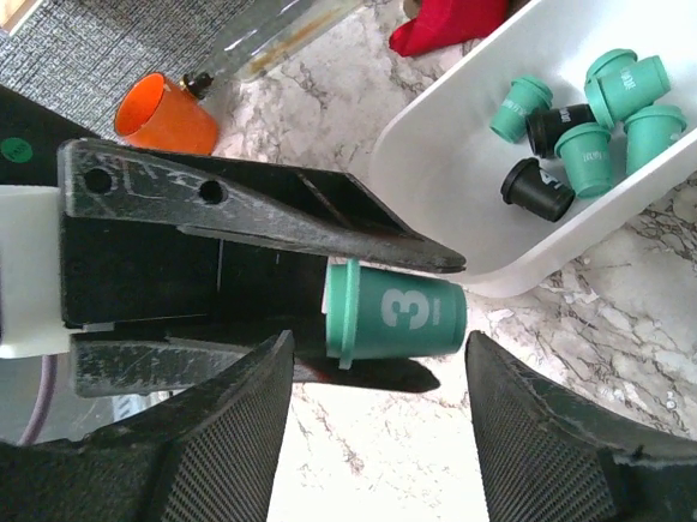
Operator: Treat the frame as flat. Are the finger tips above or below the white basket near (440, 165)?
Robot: Below
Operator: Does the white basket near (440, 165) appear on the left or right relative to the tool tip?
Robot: Right
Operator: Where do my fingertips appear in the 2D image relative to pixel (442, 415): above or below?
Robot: Above
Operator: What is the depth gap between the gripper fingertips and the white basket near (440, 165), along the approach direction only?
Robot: 253 mm
